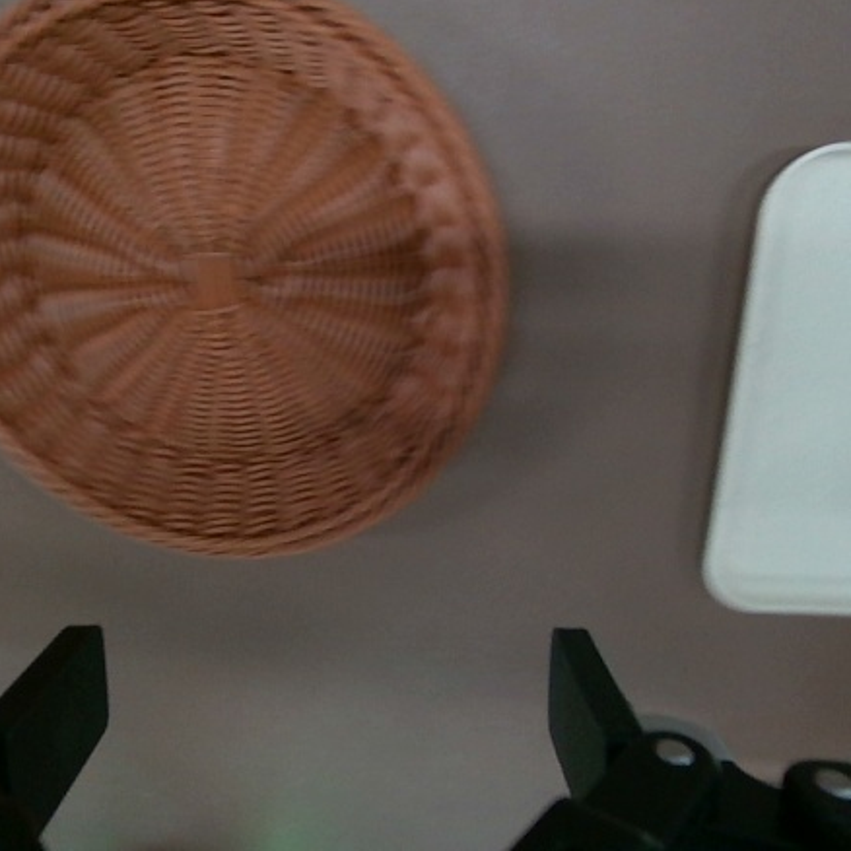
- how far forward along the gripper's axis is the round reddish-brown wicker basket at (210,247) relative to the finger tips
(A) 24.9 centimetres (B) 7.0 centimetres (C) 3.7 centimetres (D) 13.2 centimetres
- (A) 24.9 centimetres
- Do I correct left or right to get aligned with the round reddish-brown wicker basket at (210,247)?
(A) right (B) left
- (B) left
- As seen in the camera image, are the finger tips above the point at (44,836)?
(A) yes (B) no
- (A) yes
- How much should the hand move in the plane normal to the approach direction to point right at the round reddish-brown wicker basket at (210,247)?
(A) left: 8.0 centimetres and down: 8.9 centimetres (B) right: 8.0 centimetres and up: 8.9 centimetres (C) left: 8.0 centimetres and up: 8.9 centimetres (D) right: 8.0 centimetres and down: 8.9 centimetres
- (C) left: 8.0 centimetres and up: 8.9 centimetres
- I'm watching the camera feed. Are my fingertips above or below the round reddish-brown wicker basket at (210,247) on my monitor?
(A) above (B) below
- (B) below
